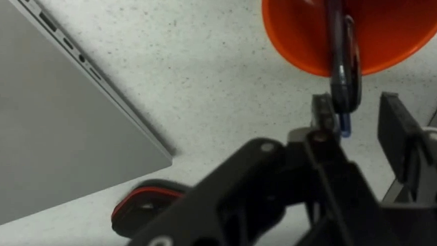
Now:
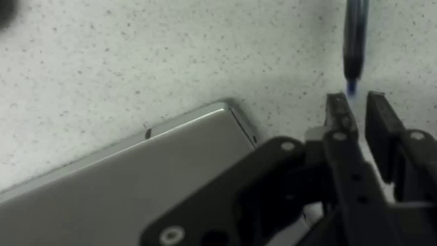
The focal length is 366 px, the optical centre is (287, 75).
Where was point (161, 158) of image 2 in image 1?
out of view
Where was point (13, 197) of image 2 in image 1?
out of view
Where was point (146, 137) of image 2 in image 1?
out of view
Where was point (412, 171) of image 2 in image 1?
on the gripper
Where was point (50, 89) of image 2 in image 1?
out of view
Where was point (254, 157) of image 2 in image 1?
on the gripper
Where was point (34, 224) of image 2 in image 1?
out of view
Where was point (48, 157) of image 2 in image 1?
out of view
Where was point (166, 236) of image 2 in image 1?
on the gripper
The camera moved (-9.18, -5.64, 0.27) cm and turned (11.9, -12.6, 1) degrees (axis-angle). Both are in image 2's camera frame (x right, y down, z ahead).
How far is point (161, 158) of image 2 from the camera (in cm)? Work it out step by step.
In image 1: out of view, so can't triangulate
Depth by eye ≈ 23.0 cm
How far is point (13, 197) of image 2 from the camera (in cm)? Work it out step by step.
In image 1: out of view, so can't triangulate
Depth by eye ≈ 24.8 cm
